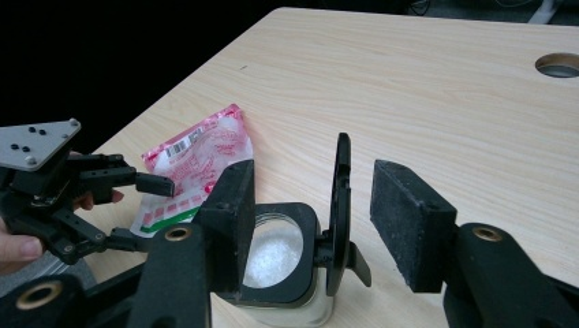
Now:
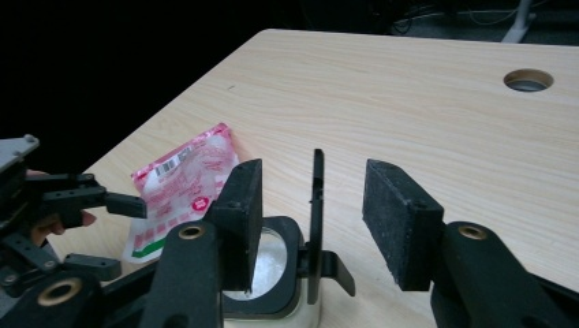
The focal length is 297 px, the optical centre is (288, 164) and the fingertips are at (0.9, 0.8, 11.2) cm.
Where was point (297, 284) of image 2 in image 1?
[313, 274]
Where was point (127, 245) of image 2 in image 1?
[135, 221]
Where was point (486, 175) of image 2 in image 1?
[513, 166]
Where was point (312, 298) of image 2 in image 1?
[333, 290]
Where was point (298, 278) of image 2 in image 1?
[314, 267]
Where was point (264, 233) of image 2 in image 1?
[278, 219]
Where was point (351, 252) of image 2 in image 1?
[367, 241]
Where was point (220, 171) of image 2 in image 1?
[232, 156]
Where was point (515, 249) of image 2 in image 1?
[543, 245]
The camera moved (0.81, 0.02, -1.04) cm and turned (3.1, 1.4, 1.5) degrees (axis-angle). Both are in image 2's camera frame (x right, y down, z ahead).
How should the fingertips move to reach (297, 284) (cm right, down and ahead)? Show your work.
Match in image 1: (313, 274)
Lens distortion: small, but there's too little parallax to triangulate reliably
Depth ≈ 19.8 cm
Right of the camera = (x − centre x) × depth ÷ focal length = (297 − 288) × 19.8 ÷ 297 = 0.6 cm
Down from the camera = (y − centre y) × depth ÷ focal length = (284 − 164) × 19.8 ÷ 297 = 8.0 cm
Offset = (right, down, depth) − fingertips = (0.6, 8.0, 19.8) − (0.9, 0.8, 11.2) = (-0.3, 7.2, 8.6) cm
Between the fingers? no
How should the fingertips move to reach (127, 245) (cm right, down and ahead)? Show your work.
Match in image 1: (135, 221)
Lens distortion: small
Without the rotation = (135, 221) rotated by (-3.1, -1.4, -1.5) degrees = (126, 243)
Parallax in y = 243 − 245 = -2 px, too small to triangulate
Depth ≈ 29.4 cm
Right of the camera = (x − centre x) × depth ÷ focal length = (127 − 288) × 29.4 ÷ 297 = -15.9 cm
Down from the camera = (y − centre y) × depth ÷ focal length = (245 − 164) × 29.4 ÷ 297 = 8.0 cm
Offset = (right, down, depth) − fingertips = (-15.9, 8.0, 29.4) − (0.9, 0.8, 11.2) = (-16.8, 7.2, 18.2) cm
Between the fingers? no
